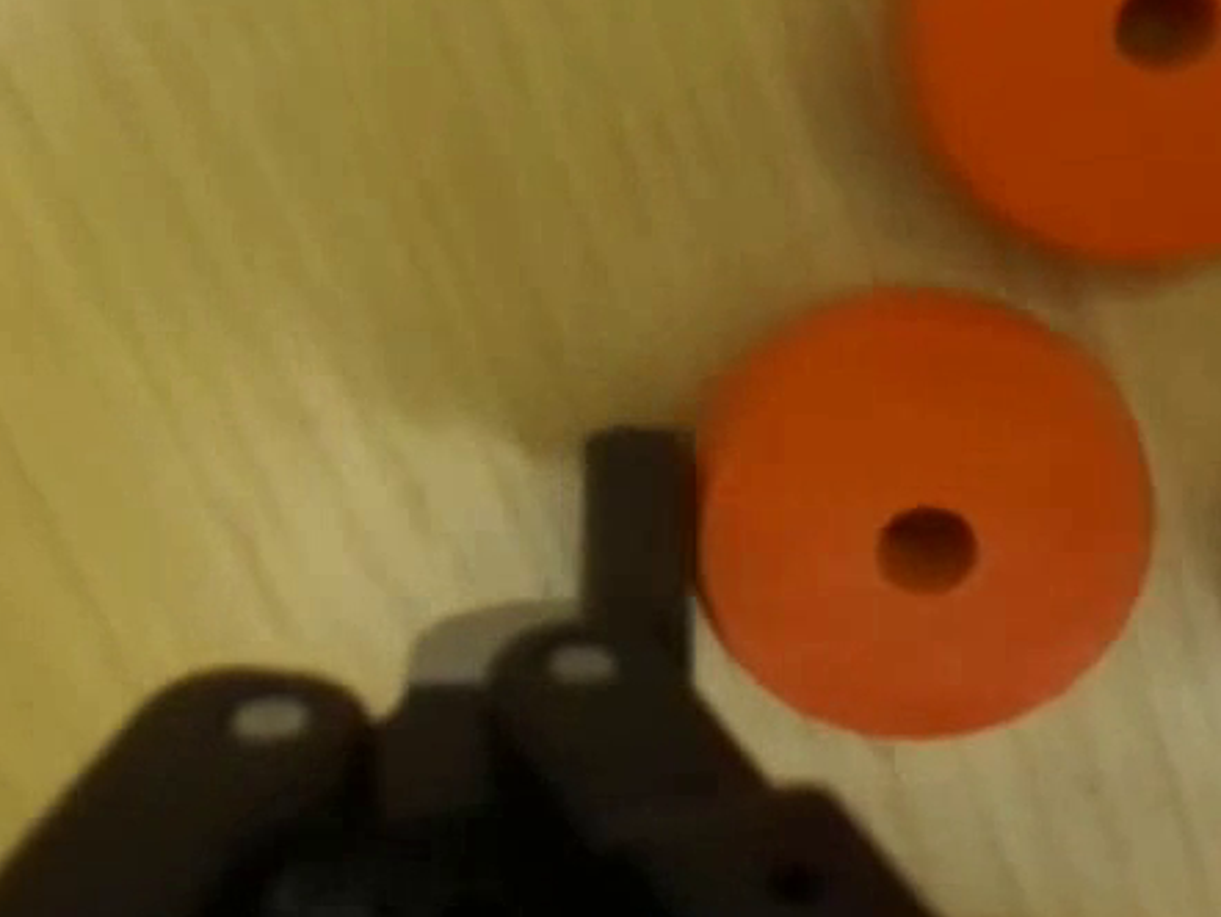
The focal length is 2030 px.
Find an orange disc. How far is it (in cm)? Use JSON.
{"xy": [921, 559], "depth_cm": 15.9}
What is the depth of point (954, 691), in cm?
16.0
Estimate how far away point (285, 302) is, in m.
0.163
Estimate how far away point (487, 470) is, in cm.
16.7
